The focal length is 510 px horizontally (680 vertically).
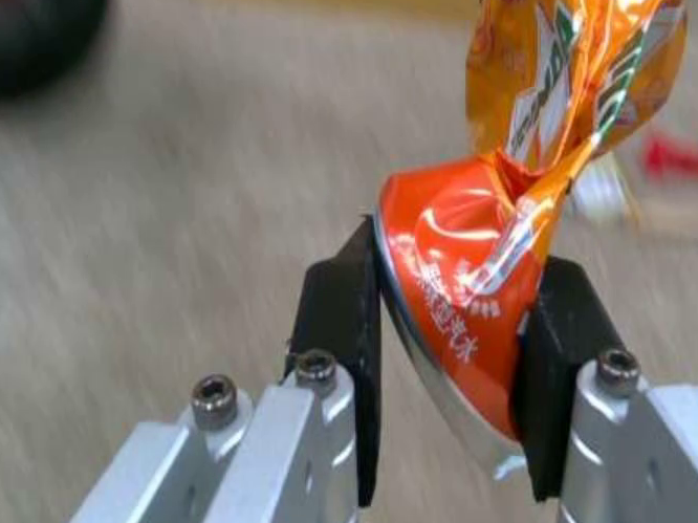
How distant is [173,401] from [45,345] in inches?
4.56

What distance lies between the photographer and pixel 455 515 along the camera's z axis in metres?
0.392

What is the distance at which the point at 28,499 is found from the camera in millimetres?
375

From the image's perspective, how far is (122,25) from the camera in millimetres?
704

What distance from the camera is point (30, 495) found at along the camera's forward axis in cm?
37.5

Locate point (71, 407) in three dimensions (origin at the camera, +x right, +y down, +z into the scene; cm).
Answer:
(-21.5, 8.5, 41.4)

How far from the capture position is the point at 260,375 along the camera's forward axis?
17.43 inches

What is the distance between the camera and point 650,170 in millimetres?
657

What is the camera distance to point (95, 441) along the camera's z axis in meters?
0.401

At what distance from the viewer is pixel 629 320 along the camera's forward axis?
51.9 cm

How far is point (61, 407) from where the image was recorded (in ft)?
1.354

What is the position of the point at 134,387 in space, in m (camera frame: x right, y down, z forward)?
(-0.173, 0.077, 0.428)

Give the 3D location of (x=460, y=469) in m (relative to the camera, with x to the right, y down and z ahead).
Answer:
(0.093, 0.129, 0.412)
